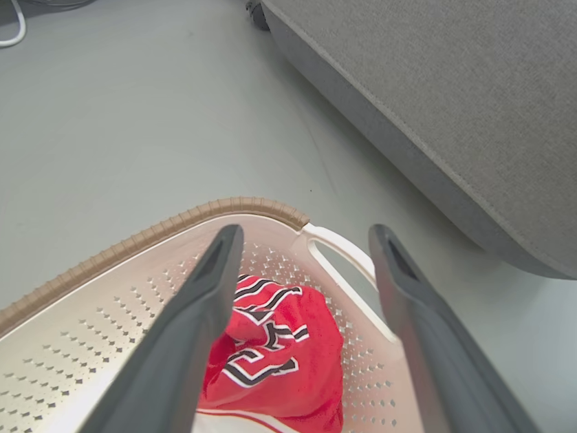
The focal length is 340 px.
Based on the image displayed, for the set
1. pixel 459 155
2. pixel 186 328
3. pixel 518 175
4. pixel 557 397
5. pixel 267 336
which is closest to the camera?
pixel 186 328

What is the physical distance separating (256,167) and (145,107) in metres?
0.178

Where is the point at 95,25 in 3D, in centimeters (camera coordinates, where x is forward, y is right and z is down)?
(54.1, -30.5, -30.2)

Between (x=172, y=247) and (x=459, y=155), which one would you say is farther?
(x=459, y=155)

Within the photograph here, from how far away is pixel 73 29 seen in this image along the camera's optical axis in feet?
1.737

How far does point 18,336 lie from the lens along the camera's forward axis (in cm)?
21.0

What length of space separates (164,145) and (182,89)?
107 mm

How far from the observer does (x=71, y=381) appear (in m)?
0.284

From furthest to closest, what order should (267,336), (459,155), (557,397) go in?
(557,397) > (459,155) > (267,336)

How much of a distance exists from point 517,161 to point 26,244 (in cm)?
49.2

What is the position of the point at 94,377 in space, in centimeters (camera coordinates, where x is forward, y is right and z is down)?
(30.5, -16.9, 14.1)

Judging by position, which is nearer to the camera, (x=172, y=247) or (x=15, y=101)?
(x=172, y=247)

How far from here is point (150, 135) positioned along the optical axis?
0.456 metres

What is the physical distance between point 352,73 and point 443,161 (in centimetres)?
14.6

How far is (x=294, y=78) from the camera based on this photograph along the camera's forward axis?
552mm

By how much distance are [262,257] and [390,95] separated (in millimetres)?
222

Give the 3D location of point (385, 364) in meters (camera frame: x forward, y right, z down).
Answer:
(0.237, 0.070, 0.107)

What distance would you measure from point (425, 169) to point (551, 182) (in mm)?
132

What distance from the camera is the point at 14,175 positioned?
0.403m

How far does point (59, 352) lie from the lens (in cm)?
25.1

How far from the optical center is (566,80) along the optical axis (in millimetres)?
220

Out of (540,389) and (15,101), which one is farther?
(15,101)

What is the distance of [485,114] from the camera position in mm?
279
